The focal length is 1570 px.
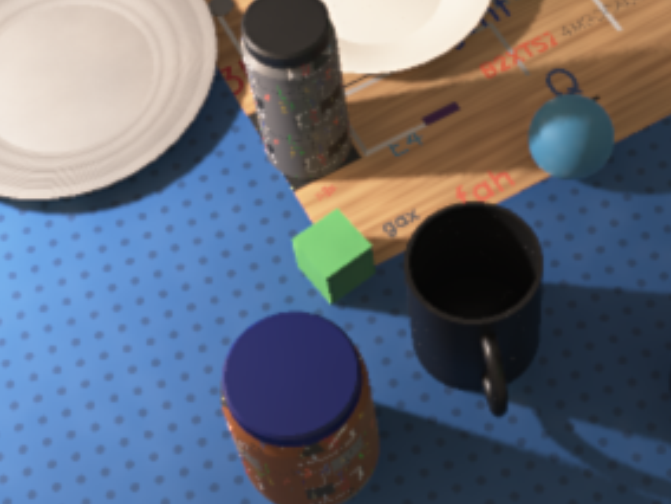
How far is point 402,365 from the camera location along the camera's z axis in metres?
0.999

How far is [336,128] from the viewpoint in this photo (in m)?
1.032

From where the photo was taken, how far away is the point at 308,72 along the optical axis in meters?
0.963

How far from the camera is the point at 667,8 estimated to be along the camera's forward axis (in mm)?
1114

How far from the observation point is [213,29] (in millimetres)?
1114

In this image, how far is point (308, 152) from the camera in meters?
1.036

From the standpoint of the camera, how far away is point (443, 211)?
93.9 centimetres

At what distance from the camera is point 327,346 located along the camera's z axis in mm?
883
